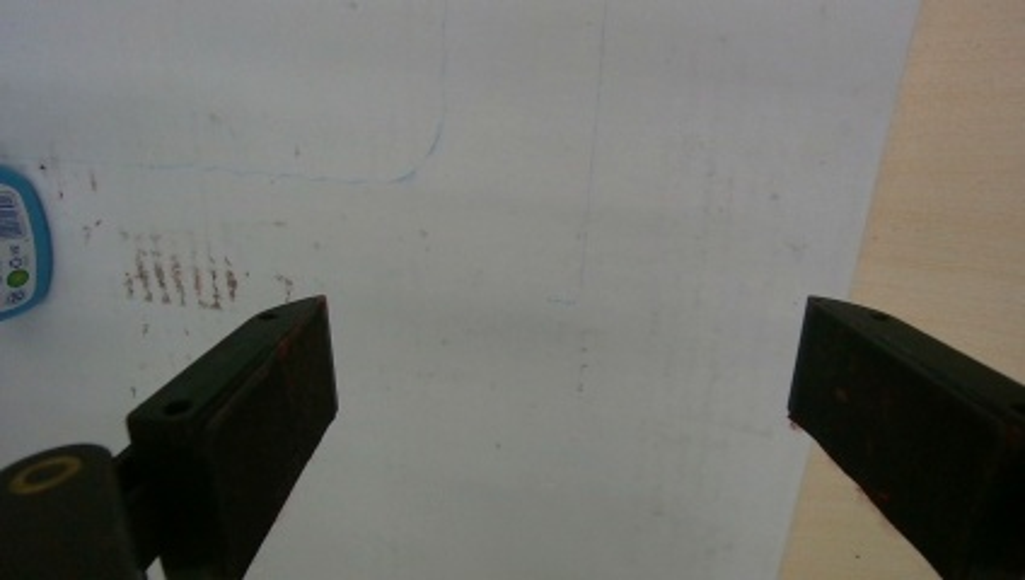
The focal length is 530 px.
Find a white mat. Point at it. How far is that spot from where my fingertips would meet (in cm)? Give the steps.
Where the fingertips would meet: at (553, 320), depth ≈ 11.2 cm
White mat: at (545, 182), depth ≈ 22.1 cm
Forward = object depth - fingertip depth = 22.1 - 11.2 = 10.9 cm
Right of the fingertips ≈ 0.5 cm
Down from the fingertips ≈ -5.1 cm
Total distance = √(forward² + right² + down²) = √(10.9² + 0.5² + (-5.1)²) = 12.0 cm
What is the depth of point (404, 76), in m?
0.219
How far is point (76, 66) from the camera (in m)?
0.240
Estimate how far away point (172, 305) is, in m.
0.263
